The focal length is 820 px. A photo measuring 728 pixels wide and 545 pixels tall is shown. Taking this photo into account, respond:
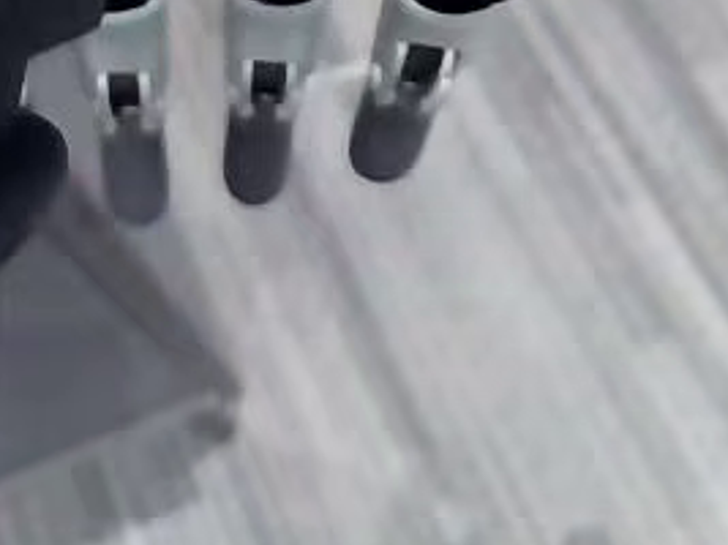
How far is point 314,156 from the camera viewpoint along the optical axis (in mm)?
697

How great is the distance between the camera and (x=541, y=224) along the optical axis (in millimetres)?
667

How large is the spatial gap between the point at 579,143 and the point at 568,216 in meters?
0.06

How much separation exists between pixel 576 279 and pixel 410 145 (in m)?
0.50

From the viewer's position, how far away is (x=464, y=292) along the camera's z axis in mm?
657

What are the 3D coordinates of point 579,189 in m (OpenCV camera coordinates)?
(0.159, -0.062, 0.672)

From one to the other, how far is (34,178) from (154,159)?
0.10m

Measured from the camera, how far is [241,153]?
175 mm

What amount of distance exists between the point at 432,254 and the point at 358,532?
0.22m

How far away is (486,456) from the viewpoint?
2.044 ft

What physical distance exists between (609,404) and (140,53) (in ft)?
1.80

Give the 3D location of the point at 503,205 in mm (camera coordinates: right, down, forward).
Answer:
(104, -51, 674)

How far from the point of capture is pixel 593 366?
25.03 inches

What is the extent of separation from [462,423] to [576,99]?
0.27 m

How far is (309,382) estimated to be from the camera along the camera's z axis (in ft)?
2.12

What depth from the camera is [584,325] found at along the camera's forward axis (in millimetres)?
644

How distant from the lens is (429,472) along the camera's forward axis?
0.62 m

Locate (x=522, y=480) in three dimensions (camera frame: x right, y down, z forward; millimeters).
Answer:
(112, 151, 617)
